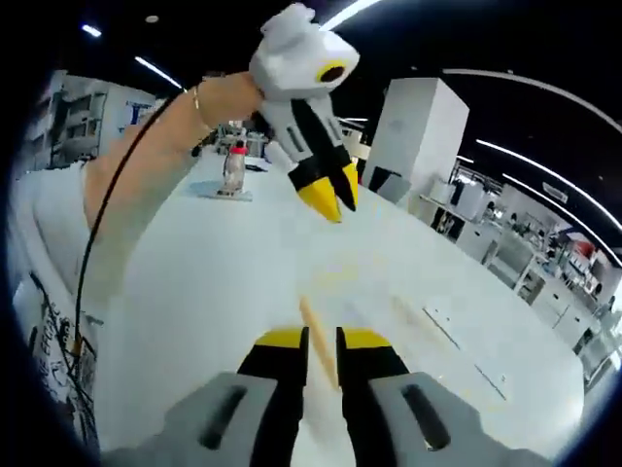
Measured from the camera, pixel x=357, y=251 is 44.8 cm away.
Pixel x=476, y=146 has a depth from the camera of 283.2 cm.
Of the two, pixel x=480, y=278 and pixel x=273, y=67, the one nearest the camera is pixel x=273, y=67.
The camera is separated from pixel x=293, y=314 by 26.1 cm.
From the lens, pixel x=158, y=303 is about 19.5 cm away.
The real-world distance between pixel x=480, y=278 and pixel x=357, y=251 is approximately 46.7 cm.
